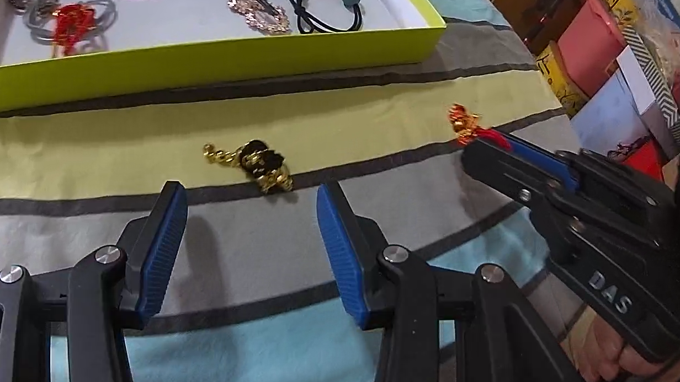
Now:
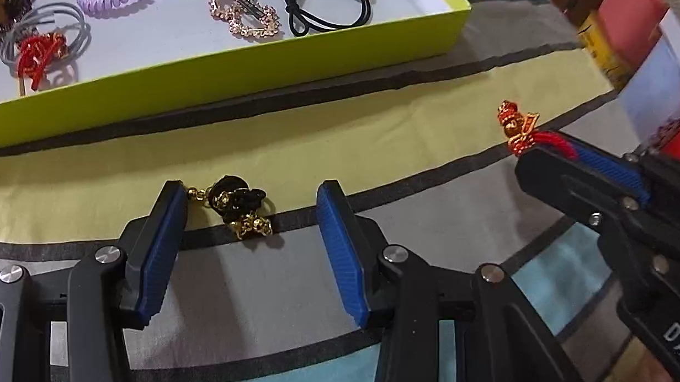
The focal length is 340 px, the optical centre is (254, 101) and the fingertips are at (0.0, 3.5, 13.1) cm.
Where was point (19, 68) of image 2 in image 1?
[55, 32]
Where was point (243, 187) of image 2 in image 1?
[267, 149]
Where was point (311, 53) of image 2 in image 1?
[315, 49]
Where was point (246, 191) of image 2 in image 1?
[271, 152]
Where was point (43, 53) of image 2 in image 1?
[82, 20]
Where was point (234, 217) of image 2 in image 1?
[263, 172]
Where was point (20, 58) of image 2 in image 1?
[54, 23]
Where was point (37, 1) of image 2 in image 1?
out of view
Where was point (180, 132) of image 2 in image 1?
[208, 104]
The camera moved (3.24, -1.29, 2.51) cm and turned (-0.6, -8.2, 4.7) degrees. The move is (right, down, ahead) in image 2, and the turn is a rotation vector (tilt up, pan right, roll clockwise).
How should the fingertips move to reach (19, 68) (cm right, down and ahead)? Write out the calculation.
Same point in image 1: (55, 32)
Lens distortion: too large to triangulate
Depth ≈ 13.6 cm
Right of the camera ≈ -11.4 cm
Down from the camera ≈ -1.6 cm
Offset = (right, down, depth) - fingertips = (-11.4, -1.6, 13.6) - (0.0, 3.5, 13.1) = (-11.4, -5.1, 0.5) cm
Between the fingers? no
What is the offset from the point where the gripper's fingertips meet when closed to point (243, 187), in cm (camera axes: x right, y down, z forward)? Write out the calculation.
Same point in image 1: (267, 149)
Lens distortion: small
Without the rotation = (267, 149) rotated by (0.6, 8.2, -4.7) degrees = (320, 143)
Parallax in x = 320 - 243 = 77 px
Pixels from centre = 320 - 254 = 66 px
Depth = (focal length · move right - pixels from centre · move ahead) / parallax = (340 · 3.24 - 66 · 2.51) / 77 = (1101.6 - 165.66) / 77 = 935.94 / 77 = 12.2 cm
Right of the camera = (x - centre x) · depth / focal length = (243 - 254) · 12.2 / 340 = -0.4 cm
Down from the camera = (y - centre y) · depth / focal length = (187 - 101) · 12.2 / 340 = 3.1 cm
Offset = (right, down, depth) - fingertips = (-0.4, 3.1, 12.2) - (0.0, 3.5, 13.1) = (-0.4, -0.4, -0.9) cm
Between the fingers? yes
